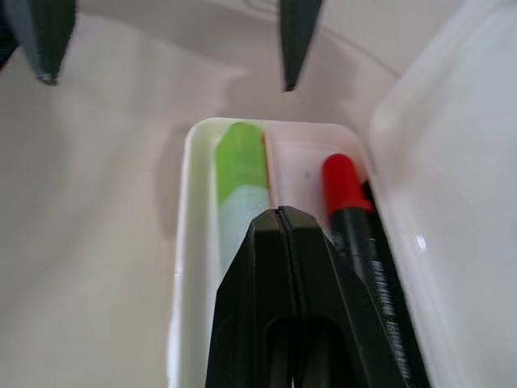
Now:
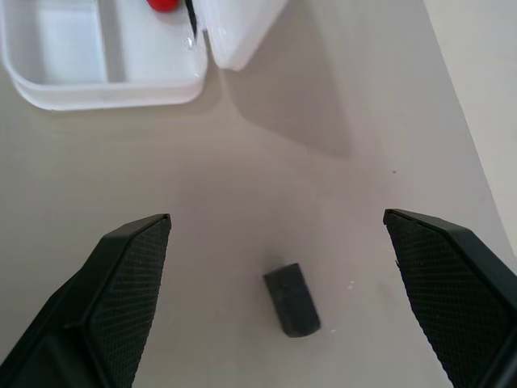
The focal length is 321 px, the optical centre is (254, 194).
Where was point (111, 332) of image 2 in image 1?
on the gripper
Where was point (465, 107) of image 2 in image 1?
out of view
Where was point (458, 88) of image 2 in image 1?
out of view
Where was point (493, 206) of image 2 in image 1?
out of view
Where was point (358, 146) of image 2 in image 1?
out of view
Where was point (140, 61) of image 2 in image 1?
out of view
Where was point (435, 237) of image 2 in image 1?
on the gripper
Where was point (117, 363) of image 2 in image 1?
on the gripper
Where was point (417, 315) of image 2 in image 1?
on the gripper
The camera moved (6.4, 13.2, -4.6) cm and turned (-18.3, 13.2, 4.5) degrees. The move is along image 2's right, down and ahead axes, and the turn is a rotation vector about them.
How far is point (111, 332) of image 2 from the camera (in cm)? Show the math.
Same point in image 1: it moves with the camera, so can't triangulate
Estimated depth ≈ 6.2 cm
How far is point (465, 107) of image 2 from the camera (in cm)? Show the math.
Same point in image 1: out of view, so can't triangulate
Estimated depth ≈ 23.2 cm
